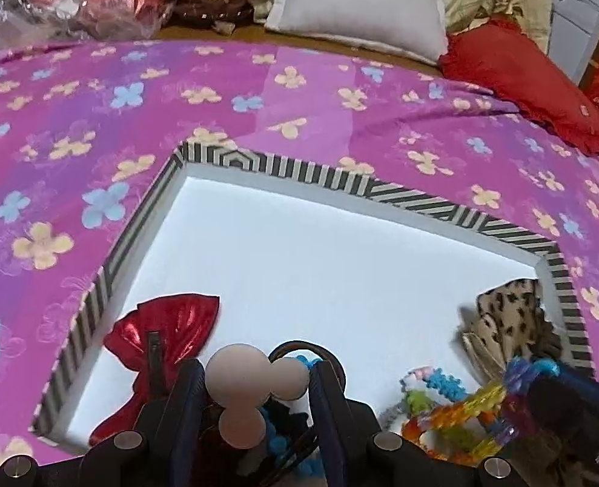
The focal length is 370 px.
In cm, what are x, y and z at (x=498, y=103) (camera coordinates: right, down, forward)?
(32.6, -23.2, 51.7)

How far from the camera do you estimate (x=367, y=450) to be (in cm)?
7.4

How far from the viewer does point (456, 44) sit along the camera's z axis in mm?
711

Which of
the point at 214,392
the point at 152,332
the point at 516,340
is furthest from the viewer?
the point at 516,340

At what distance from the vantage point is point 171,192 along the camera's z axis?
0.26 meters

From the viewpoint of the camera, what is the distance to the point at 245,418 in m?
0.11

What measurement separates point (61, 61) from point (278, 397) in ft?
1.97

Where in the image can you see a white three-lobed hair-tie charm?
(248, 381)

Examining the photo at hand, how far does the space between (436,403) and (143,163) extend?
0.29 meters

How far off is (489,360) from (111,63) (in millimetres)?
560

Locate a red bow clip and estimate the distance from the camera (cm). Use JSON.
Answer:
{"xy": [163, 339], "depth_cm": 18.1}

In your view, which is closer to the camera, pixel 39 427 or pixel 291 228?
pixel 39 427

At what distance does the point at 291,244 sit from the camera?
263 mm

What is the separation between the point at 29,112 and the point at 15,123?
0.083 feet

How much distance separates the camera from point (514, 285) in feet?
0.67

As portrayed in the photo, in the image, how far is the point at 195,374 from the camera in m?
0.11

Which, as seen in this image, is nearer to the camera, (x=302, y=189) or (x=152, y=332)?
(x=152, y=332)

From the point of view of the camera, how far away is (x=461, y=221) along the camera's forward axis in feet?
0.92

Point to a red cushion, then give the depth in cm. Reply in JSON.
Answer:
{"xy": [521, 82], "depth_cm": 59.1}

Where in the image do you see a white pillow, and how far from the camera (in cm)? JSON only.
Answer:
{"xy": [357, 3], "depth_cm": 66.9}

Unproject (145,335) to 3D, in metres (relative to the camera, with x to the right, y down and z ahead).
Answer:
(-0.080, 0.047, 0.179)

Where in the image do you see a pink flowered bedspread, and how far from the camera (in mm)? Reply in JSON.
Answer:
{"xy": [18, 178], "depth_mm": 270}

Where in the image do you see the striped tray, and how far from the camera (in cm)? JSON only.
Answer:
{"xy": [442, 206], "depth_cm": 27.5}
